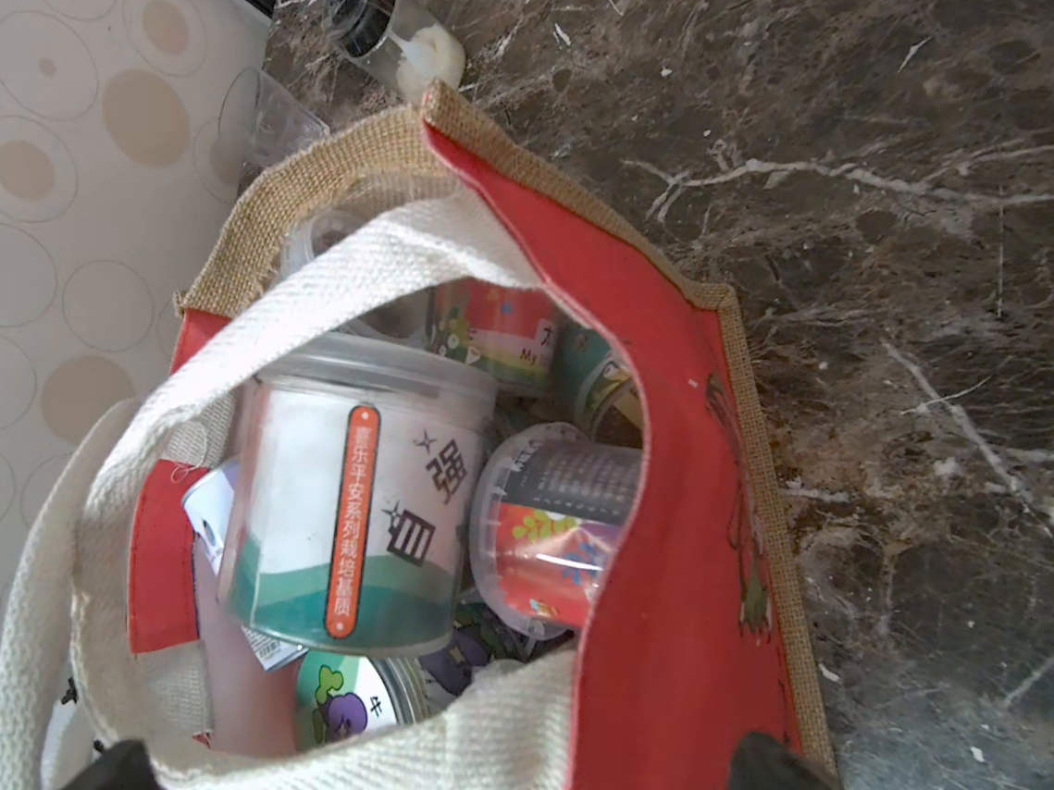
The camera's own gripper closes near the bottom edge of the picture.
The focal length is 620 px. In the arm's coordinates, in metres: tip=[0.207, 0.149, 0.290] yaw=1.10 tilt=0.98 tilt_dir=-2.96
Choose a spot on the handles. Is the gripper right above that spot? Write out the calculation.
Handles: at (324, 278)
Spot straight below the gripper: (607, 720)
Offset right in the picture ≈ -0.046 m
Offset up in the picture ≈ 0.094 m
Picture right, in the arm's axes = (cos(yaw), sin(yaw)) = (cos(1.10), sin(1.10)) = (0.454, 0.891)
Picture up, in the arm's axes = (-sin(yaw), cos(yaw)) = (-0.891, 0.454)
Move = offset right × picture right + offset up × picture up = -0.046 × (0.454, 0.891) + 0.094 × (-0.891, 0.454) = (-0.105, 0.002) m
New position = tip + move = (0.207, 0.149) + (-0.105, 0.002) = (0.102, 0.151) m
Distance to move = √((-0.105)² + 0.002²) = 0.105 m
Lined up (within 0.02 m)? 0.105 ≥ 0.02, so no
